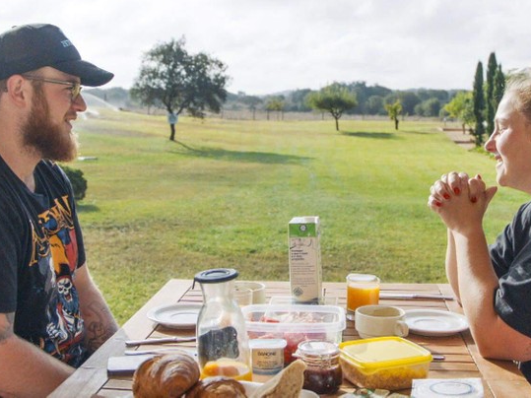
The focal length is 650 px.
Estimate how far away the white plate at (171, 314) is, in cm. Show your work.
Endpoints: (147, 315), (198, 316)
Actual span ≈ 16.7 cm
Span in the image = √((198 - 147)² + (316 - 315)²) = 51 px
Distance = focal length × actual span / span in the image = 650 × 16.7 / 51 = 212.8 cm
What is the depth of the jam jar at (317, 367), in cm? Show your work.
Endpoints: (319, 340), (319, 395)
Actual span ≈ 12.7 cm
Span in the image = 395 - 340 = 55 px
Distance = focal length × actual span / span in the image = 650 × 12.7 / 55 = 150.1 cm
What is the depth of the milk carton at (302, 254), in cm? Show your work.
Endpoints: (303, 216), (306, 303)
Actual span ≈ 28.1 cm
Span in the image = √((306 - 303)² + (303 - 216)²) = 87 px
Distance = focal length × actual span / span in the image = 650 × 28.1 / 87 = 209.9 cm
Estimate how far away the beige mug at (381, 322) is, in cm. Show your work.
Endpoints: (353, 322), (405, 320)
Actual span ≈ 14.8 cm
Span in the image = √((405 - 353)² + (322 - 320)²) = 52 px
Distance = focal length × actual span / span in the image = 650 × 14.8 / 52 = 185.0 cm
